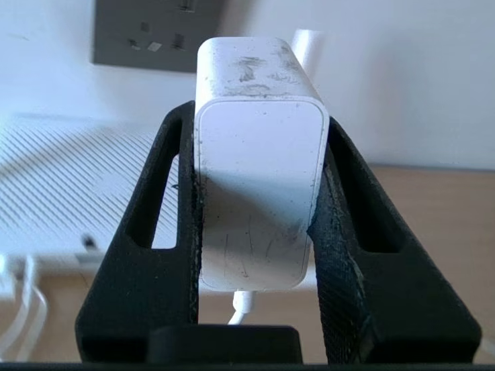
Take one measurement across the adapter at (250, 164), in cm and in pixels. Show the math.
Physical size ≈ 2.9 cm
Opposite edges: (195, 164), (323, 164)
Size in pixels = 323 − 195 = 128 px
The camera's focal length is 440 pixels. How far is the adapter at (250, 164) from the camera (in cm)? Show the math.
Distance = focal length × physical size ÷ size in pixels = 440 × 2.9 ÷ 128 = 10.0 cm
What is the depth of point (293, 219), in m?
0.11
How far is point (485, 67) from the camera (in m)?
0.39
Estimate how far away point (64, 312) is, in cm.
30.8
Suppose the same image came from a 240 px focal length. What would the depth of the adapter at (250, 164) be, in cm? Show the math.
Distance = focal length × physical size ÷ size in pixels = 240 × 2.9 ÷ 128 = 5.4 cm
